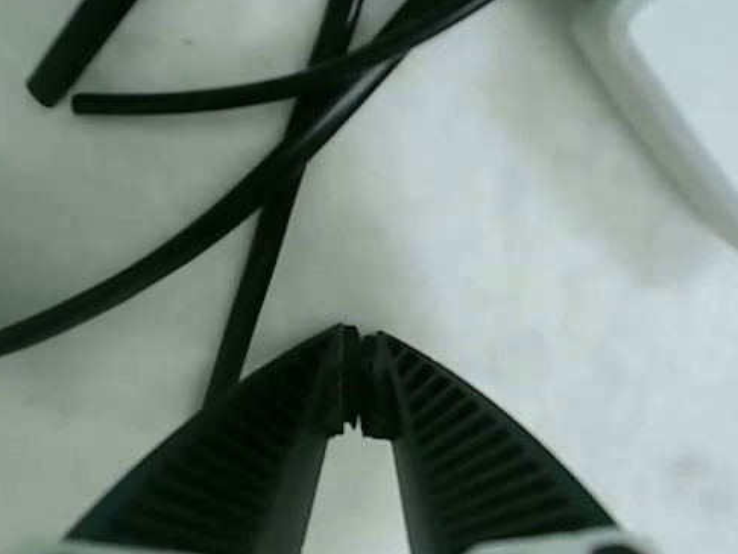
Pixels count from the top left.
depth of the spot at pixel (720, 211)
Answer in millimetres.
Answer: 105
What distance separates the spot at pixel (415, 330) from the spot at pixel (66, 456) (millimetres)?
Answer: 76
How far does the camera sit from the spot at pixel (66, 456) (millimetres)?
Answer: 142
What's the distance from my viewpoint to the spot at pixel (415, 330) (millimetres)?
Answer: 131
